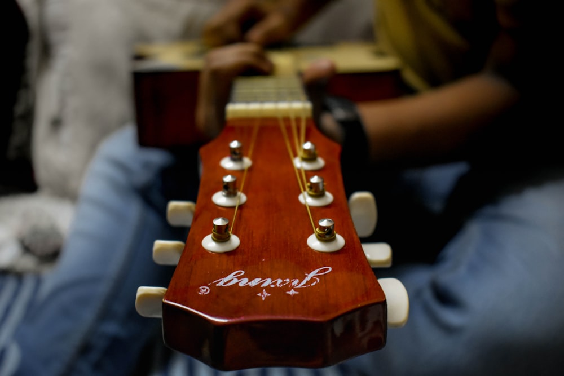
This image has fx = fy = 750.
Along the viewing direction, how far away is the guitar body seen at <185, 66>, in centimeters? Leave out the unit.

99.5

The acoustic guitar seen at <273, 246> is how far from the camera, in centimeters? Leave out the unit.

55.1

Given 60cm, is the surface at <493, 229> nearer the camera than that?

No.

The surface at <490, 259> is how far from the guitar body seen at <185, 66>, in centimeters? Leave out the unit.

46.5

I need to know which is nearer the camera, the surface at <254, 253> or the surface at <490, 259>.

surface at <254, 253>

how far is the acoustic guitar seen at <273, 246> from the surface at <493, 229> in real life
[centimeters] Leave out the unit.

36.1

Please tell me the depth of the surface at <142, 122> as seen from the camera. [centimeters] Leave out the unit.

98.1

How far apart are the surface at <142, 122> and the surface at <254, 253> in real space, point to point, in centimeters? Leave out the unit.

48.5

